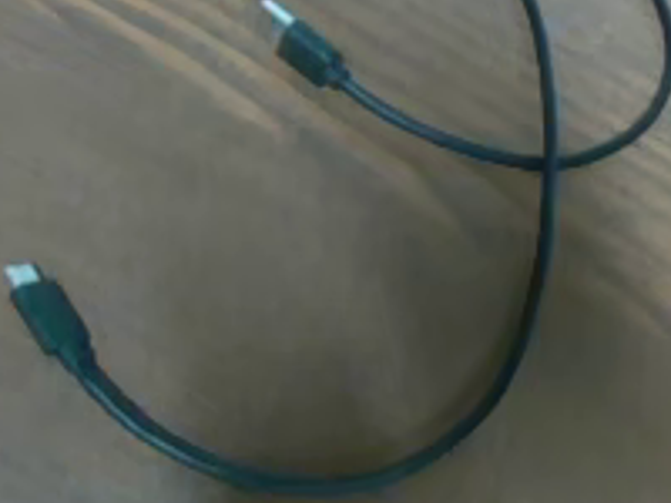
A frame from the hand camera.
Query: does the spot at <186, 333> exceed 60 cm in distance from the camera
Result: no
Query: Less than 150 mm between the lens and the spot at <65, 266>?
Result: no
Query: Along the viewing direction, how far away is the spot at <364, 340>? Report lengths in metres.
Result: 0.329
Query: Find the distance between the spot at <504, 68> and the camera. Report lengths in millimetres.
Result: 379
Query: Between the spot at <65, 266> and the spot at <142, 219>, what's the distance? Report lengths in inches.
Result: 1.0
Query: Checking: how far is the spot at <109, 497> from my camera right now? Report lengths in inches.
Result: 11.9
